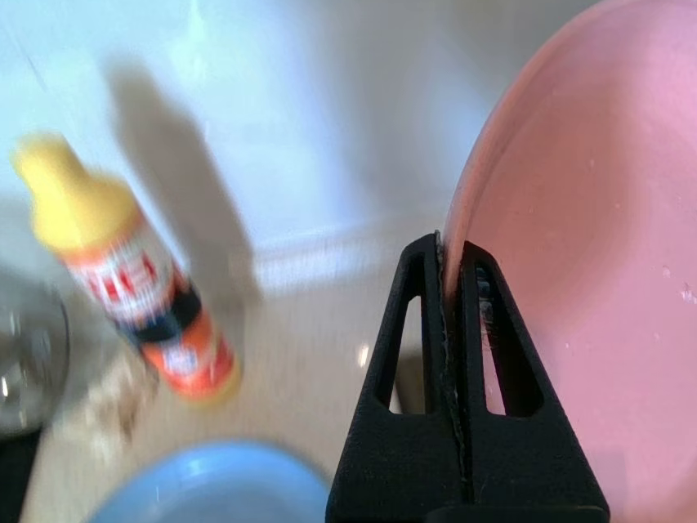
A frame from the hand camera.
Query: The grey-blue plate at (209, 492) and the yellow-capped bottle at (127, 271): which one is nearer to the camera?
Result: The yellow-capped bottle.
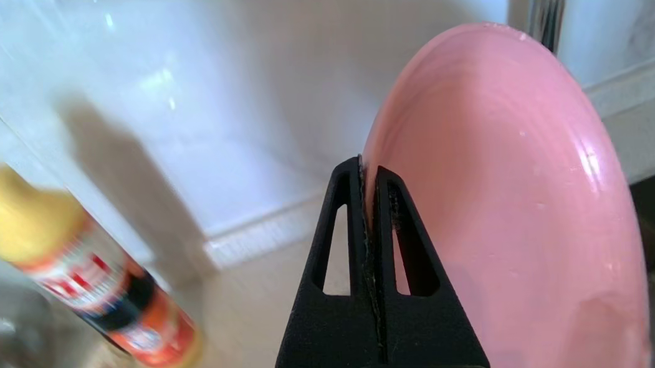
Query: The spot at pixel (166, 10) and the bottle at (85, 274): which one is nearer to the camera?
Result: The bottle at (85, 274).
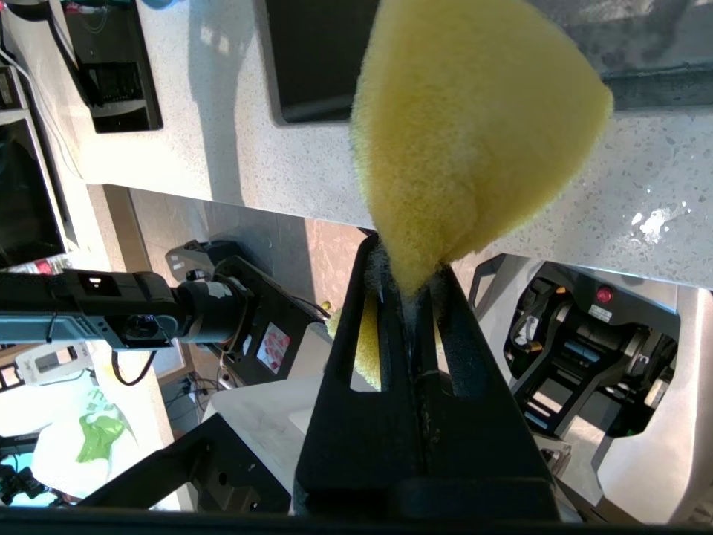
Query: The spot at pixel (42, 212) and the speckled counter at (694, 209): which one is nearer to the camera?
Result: The speckled counter at (694, 209).
